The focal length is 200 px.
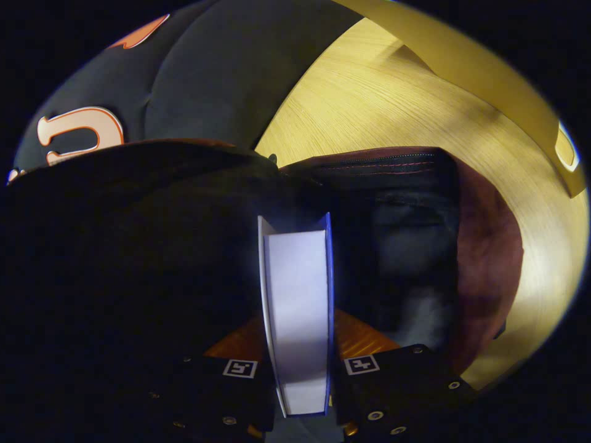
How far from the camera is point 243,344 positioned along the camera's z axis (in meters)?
0.08

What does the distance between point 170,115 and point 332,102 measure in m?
0.35

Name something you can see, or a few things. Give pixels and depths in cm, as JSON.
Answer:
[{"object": "blue-covered book", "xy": [297, 295], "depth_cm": 9.2}]

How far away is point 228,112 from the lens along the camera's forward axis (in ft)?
1.29

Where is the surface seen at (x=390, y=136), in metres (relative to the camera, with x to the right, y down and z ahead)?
(0.121, -0.123, 0.212)

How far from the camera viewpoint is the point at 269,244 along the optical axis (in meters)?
0.09

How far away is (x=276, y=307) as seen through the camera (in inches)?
3.57

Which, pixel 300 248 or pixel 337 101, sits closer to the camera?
pixel 300 248

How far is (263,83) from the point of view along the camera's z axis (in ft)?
1.14

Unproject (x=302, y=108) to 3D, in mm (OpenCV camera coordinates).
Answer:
(16, -277, 369)

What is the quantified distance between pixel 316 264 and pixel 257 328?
0.195ft

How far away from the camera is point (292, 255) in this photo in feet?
0.31

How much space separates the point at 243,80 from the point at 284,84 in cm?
10.3

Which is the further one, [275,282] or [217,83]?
[217,83]

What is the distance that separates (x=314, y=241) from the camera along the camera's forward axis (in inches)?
3.74

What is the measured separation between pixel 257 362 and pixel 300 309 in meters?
0.04

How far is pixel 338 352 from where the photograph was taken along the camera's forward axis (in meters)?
0.07

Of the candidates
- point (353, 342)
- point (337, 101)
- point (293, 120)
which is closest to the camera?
point (353, 342)
